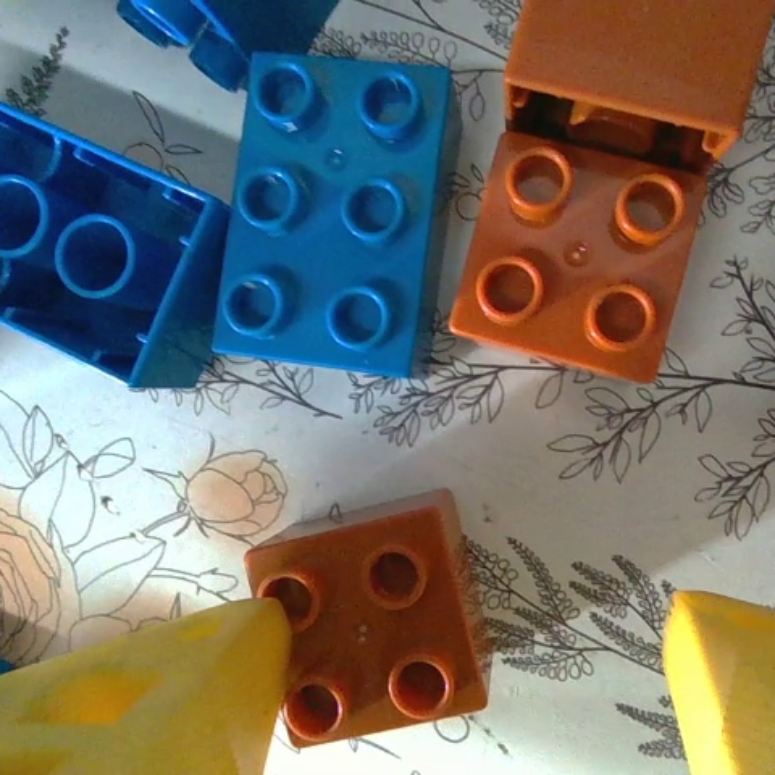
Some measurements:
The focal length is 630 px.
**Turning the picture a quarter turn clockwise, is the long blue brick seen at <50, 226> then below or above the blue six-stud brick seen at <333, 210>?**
Above.

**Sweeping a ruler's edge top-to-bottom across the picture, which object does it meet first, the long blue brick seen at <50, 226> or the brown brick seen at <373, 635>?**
The long blue brick.

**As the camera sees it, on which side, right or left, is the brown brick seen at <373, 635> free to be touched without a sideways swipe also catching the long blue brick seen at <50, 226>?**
Right.

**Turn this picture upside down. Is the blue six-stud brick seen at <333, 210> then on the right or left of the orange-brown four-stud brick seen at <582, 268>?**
Right.

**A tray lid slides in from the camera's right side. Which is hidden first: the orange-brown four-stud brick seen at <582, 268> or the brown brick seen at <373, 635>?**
The orange-brown four-stud brick.

